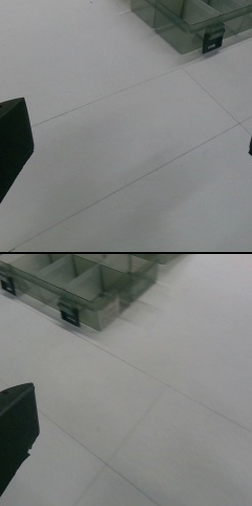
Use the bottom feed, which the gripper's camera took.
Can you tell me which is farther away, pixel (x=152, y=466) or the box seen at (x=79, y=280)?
The box seen at (x=79, y=280).
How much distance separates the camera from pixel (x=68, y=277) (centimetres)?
30.8 centimetres.
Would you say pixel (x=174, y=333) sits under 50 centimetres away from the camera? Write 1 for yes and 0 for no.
1
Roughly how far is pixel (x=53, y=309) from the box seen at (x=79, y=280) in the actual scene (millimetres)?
57 millimetres.
